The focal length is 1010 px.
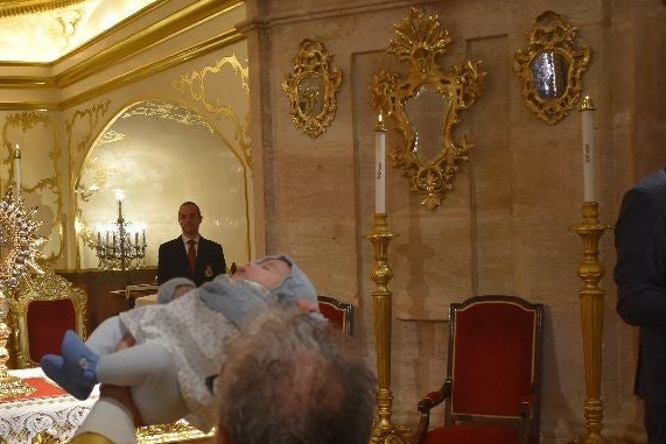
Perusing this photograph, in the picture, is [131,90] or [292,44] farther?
[131,90]

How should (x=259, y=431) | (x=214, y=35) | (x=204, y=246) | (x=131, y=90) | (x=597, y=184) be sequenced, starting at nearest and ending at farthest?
(x=259, y=431) → (x=597, y=184) → (x=204, y=246) → (x=214, y=35) → (x=131, y=90)

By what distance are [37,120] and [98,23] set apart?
4.82ft

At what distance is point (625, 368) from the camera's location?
17.6 feet

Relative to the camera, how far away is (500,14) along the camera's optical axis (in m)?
5.65

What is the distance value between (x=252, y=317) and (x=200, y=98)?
7.86m

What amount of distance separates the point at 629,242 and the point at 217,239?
292 inches

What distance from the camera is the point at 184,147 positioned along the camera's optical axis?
37.6 feet

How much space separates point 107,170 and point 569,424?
7794 mm

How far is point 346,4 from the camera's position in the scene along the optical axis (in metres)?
5.98

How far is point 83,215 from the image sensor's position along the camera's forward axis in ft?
39.6

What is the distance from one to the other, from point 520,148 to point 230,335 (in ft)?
14.0

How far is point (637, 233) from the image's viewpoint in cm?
332

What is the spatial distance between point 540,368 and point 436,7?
2.06 metres

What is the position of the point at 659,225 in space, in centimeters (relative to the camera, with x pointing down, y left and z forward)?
(2, -100, 330)

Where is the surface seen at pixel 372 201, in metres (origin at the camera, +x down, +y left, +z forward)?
(-0.12, -0.22, 6.00)

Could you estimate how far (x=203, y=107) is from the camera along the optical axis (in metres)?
9.02

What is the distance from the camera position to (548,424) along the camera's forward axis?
5.57m

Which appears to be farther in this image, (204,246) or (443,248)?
(204,246)

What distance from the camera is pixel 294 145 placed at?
622cm

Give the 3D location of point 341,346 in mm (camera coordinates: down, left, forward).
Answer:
(164, -10, 1328)

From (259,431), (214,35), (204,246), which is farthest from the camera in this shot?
(214,35)

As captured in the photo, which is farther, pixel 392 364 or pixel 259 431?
pixel 392 364
